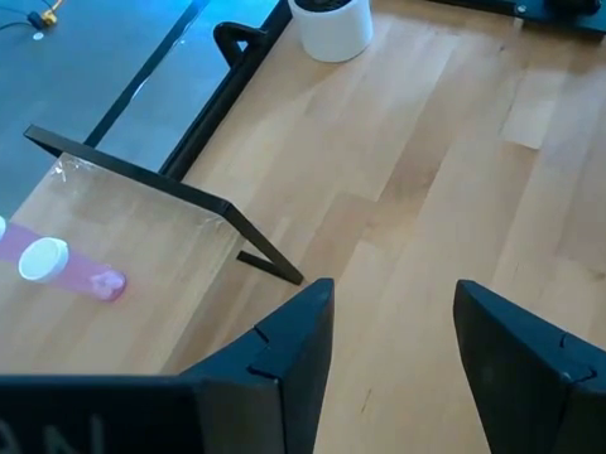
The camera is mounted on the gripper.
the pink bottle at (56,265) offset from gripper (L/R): Left by 187mm
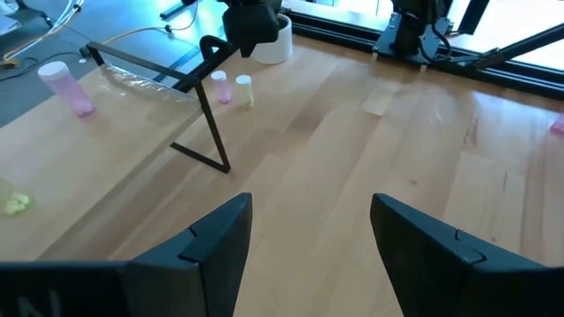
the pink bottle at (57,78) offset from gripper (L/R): Left by 259mm
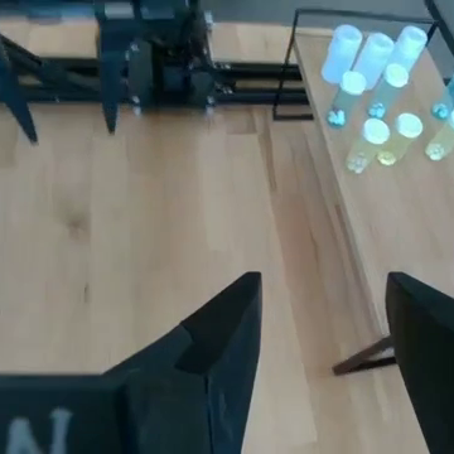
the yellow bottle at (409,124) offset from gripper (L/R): Right by 120mm
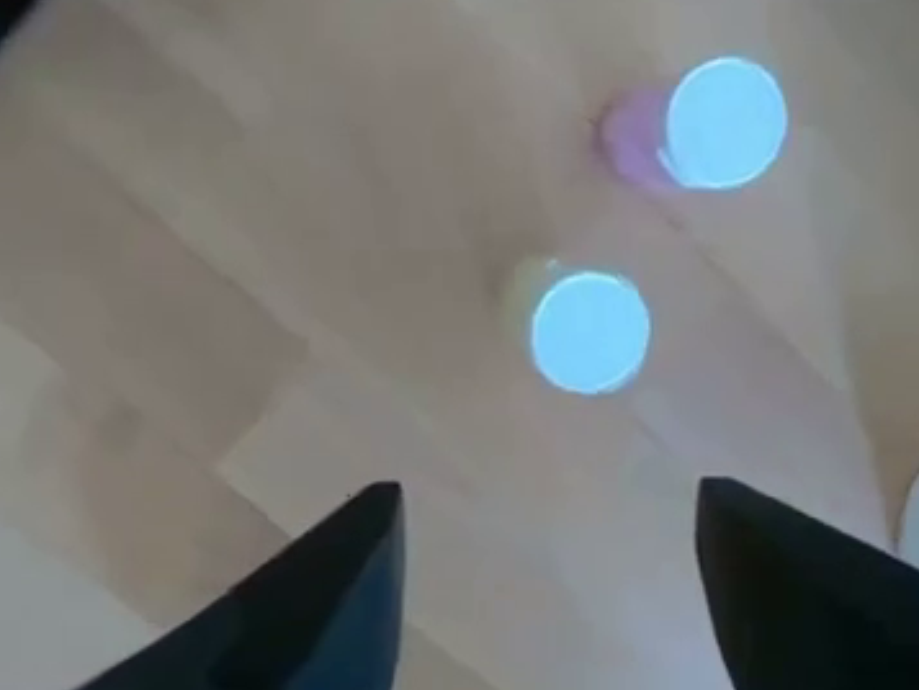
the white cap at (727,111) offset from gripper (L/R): Right by 43mm
